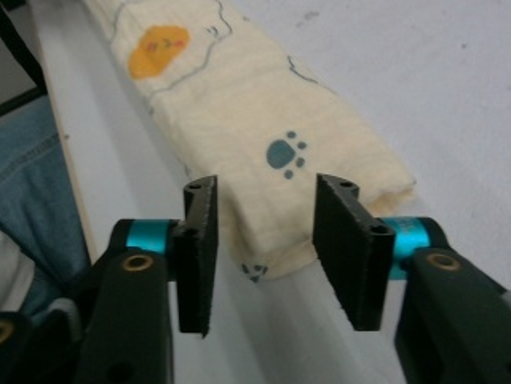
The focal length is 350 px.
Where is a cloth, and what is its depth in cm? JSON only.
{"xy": [253, 103], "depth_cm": 15.4}
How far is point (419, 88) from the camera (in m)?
0.156
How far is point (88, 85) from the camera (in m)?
0.228
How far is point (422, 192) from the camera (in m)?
0.128
